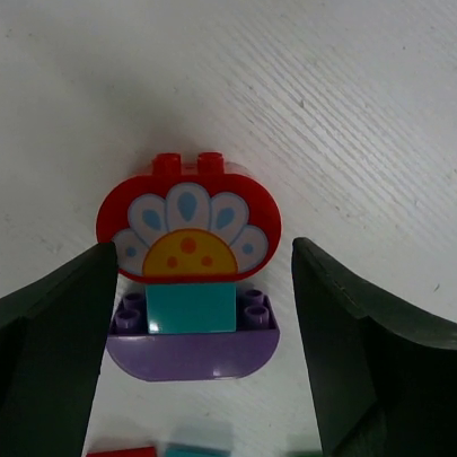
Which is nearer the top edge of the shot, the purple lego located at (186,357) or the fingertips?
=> The fingertips
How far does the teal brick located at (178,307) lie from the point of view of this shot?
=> Approximately 6.2 inches
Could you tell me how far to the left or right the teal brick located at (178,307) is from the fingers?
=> Left by 0.4 inches
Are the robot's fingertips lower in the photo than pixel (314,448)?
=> No
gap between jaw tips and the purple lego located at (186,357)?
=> Approximately 1.7 inches
